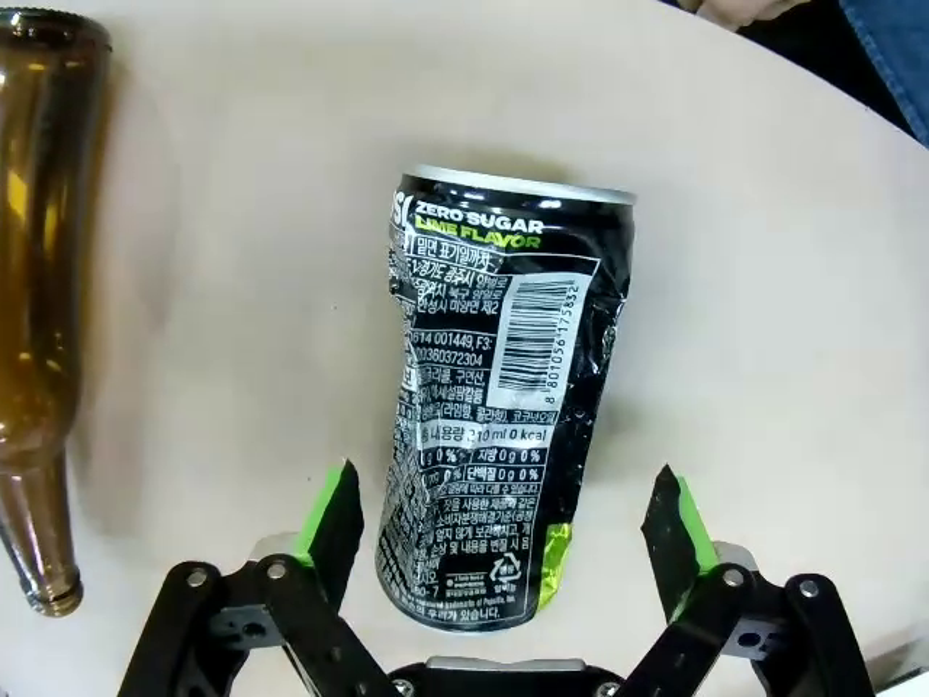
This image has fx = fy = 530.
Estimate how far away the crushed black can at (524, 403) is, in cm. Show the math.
Actual span ~ 4.2 cm
Edges: (399, 395), (595, 408)
Span in the image = sqrt((595 - 399)**2 + (408 - 395)**2) = 196 px
Distance = focal length * actual span / span in the image = 530 * 4.2 / 196 = 11.4 cm
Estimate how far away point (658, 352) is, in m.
0.15
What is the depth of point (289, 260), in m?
0.14
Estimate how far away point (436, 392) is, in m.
0.11
